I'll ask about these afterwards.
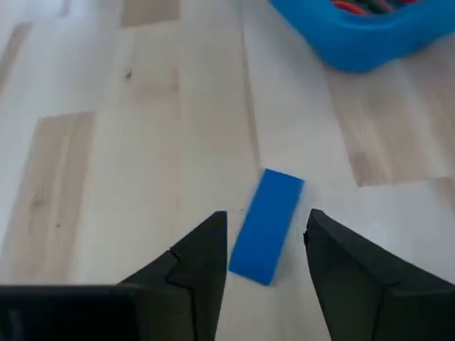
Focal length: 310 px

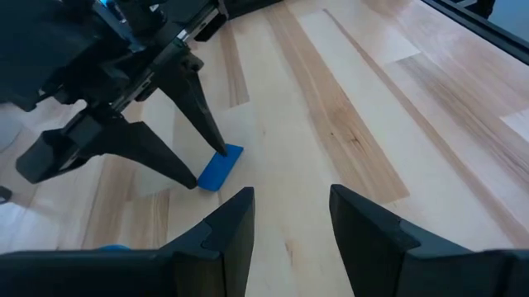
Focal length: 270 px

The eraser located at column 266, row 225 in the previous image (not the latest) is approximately 0.02 metres in width.
